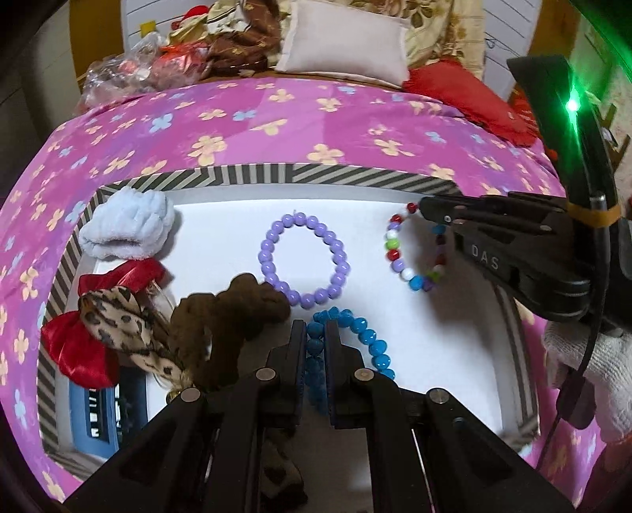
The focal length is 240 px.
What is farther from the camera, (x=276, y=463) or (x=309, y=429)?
(x=309, y=429)

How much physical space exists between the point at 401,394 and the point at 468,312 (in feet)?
0.415

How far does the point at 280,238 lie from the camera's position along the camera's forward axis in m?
0.177

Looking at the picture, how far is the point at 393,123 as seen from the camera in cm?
30.9

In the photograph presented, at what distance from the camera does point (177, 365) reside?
0.104 meters

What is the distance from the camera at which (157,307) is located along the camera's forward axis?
124 millimetres

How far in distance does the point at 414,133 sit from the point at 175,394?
0.405 meters

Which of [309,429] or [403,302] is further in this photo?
[403,302]

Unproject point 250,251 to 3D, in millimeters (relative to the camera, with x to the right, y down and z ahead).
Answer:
(-47, -10, 169)

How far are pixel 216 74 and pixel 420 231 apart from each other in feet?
2.389

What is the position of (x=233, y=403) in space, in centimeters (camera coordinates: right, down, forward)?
(-2.6, 4.3, 6.4)

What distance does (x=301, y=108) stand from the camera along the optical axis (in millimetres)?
301

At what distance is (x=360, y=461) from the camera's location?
10.5 centimetres

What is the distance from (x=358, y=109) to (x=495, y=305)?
0.308 metres

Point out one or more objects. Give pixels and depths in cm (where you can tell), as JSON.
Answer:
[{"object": "striped box", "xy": [253, 173], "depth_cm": 17.3}, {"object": "leopard bow", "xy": [119, 319], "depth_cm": 8.7}, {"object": "blue bead bracelet", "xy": [369, 339]}, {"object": "purple bead bracelet", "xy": [304, 258]}, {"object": "brown scrunchie", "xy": [233, 311], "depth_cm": 11.2}]

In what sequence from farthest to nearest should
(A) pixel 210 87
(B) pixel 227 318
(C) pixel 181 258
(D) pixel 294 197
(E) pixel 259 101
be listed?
1. (A) pixel 210 87
2. (E) pixel 259 101
3. (D) pixel 294 197
4. (C) pixel 181 258
5. (B) pixel 227 318

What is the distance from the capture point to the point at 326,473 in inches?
3.91

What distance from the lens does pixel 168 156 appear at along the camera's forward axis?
9.06 inches
